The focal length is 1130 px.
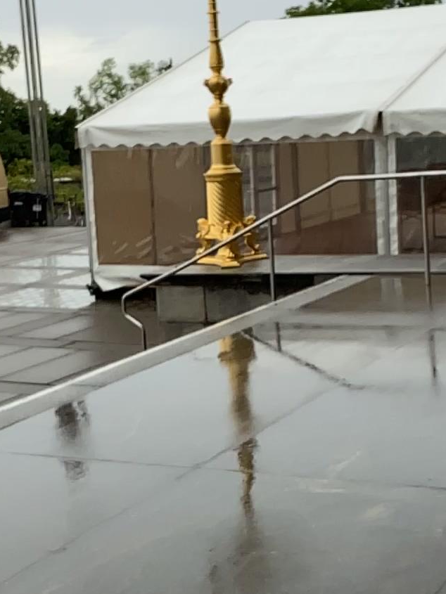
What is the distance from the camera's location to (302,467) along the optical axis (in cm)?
461

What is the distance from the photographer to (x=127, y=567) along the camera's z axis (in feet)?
12.3

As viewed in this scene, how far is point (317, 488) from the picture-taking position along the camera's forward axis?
14.3 feet

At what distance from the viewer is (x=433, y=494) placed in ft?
14.0

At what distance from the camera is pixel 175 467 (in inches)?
186
